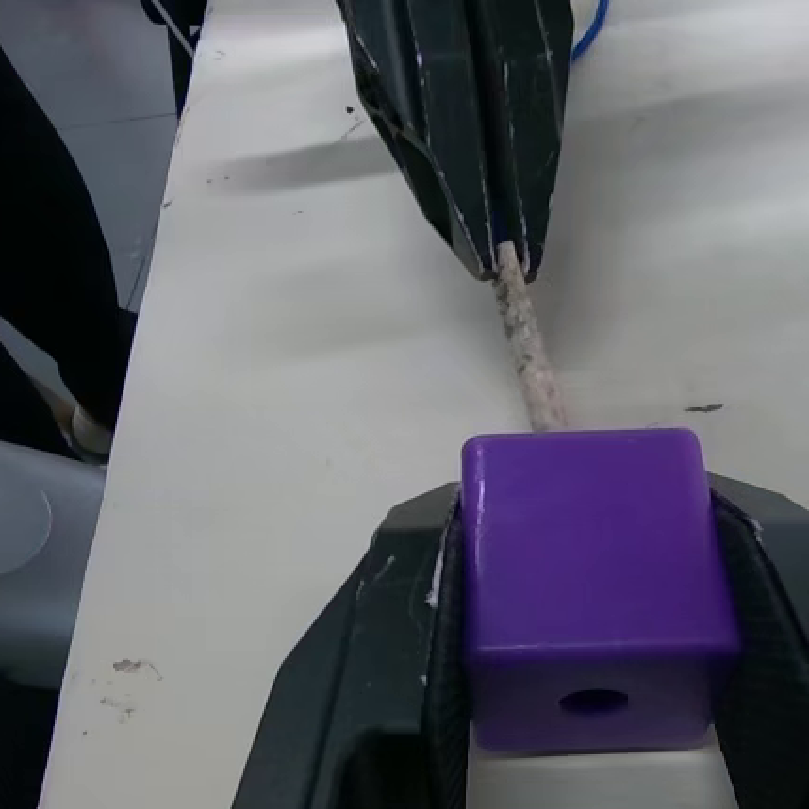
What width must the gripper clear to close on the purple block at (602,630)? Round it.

Roughly 0.03 meters.

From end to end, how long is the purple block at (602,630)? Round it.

Somewhere around 0.04 meters.

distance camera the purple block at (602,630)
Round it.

The depth is 0.07 meters.

